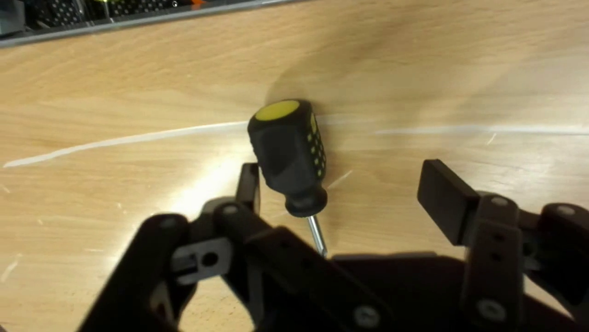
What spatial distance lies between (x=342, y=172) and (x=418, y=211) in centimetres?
5.1

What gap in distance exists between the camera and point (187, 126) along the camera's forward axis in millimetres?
188

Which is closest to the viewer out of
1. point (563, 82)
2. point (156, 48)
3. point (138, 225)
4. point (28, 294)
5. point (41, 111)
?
point (563, 82)

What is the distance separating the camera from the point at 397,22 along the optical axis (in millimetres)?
141

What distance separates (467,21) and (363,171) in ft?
0.279

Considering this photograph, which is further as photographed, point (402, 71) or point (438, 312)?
point (402, 71)

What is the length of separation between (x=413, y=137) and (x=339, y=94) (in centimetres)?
4.3

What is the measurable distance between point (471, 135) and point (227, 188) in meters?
0.139

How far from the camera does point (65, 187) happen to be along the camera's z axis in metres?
0.234

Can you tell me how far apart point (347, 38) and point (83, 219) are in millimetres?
228

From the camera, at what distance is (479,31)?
0.138 m

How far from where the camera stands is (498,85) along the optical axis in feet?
0.486

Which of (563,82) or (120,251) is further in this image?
(120,251)

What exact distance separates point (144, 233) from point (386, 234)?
0.146 metres

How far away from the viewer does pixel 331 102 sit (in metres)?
0.166

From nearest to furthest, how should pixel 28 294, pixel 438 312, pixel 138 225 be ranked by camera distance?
pixel 438 312
pixel 138 225
pixel 28 294

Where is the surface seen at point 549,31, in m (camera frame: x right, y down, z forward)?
(0.100, -0.052, 0.134)

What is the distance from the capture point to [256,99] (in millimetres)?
172

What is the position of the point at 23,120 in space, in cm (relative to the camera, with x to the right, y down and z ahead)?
(-16.8, -2.6, 20.6)

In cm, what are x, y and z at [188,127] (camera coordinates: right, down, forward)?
(-6.1, -2.0, 18.8)

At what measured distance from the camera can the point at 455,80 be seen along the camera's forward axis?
15.0 cm

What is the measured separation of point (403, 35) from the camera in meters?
0.143

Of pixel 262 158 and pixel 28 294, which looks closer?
pixel 262 158
